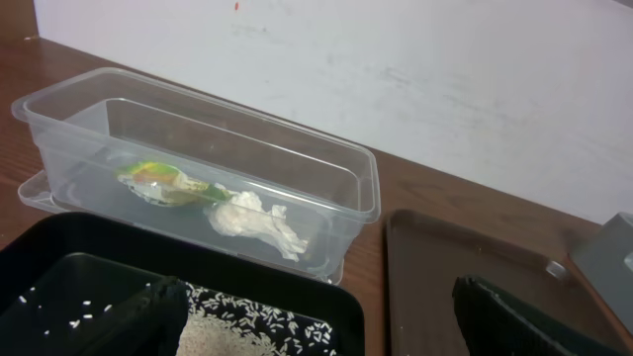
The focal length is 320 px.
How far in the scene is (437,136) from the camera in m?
0.617

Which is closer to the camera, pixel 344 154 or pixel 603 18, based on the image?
pixel 344 154

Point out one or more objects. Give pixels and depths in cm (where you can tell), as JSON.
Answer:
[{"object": "large dark brown serving tray", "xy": [465, 258], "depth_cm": 43.2}, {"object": "yellow-green wrapper", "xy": [158, 182], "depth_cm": 28.6}, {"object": "black tray", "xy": [198, 259], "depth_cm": 27.5}, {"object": "clear tub", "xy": [89, 129]}]

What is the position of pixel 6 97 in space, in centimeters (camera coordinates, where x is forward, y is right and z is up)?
(41.4, -40.7, 10.5)

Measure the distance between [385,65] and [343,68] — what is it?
72 millimetres

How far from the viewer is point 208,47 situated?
0.567m

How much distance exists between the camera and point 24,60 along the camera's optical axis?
0.496 meters

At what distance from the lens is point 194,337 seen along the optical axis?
245 mm

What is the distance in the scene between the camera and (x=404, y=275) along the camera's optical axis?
1.222 ft

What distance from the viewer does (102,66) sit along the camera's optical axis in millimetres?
558

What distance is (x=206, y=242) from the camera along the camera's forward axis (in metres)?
0.317

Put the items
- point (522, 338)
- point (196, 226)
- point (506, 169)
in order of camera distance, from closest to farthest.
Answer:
point (522, 338)
point (196, 226)
point (506, 169)

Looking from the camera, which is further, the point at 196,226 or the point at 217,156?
the point at 217,156

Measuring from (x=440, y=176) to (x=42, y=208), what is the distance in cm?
59.8

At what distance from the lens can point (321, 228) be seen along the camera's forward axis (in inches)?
11.60

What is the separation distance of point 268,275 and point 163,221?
12.0 cm

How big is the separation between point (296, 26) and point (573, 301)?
57.8cm

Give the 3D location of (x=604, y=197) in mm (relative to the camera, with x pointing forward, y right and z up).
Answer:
(655, 589, -39)
